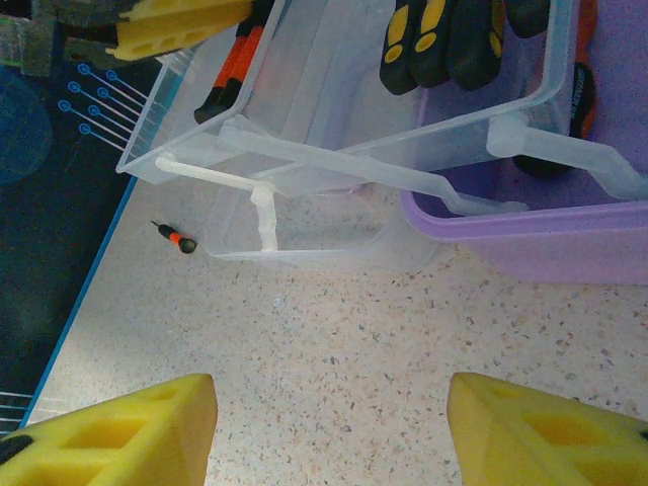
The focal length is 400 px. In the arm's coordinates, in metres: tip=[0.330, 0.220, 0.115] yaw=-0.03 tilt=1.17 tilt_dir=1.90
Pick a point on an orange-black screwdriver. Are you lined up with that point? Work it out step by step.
Orange-black screwdriver: pixel (185, 243)
Going straight down, the gripper lands at: (497, 438)
Error right in the picture: about -0.266 m
Error up in the picture: about 0.204 m
Picture right, in the arm's axes = (cos(yaw), sin(yaw)) = (cos(-0.03), sin(-0.03)) = (1.000, -0.030)
Picture up, in the arm's axes = (-sin(yaw), cos(yaw)) = (0.030, 1.000)
Move = error right * picture right + error up * picture up = -0.266 * (1.000, -0.030) + 0.204 * (0.030, 1.000) = (-0.260, 0.212) m
New position = tip + move = (0.330, 0.220) + (-0.260, 0.212) = (0.070, 0.432) m
Distance to move = sqrt((-0.260)^2 + 0.212^2) = 0.335 m
Lined up (within 0.02 m)? 0.335 >= 0.02, so no
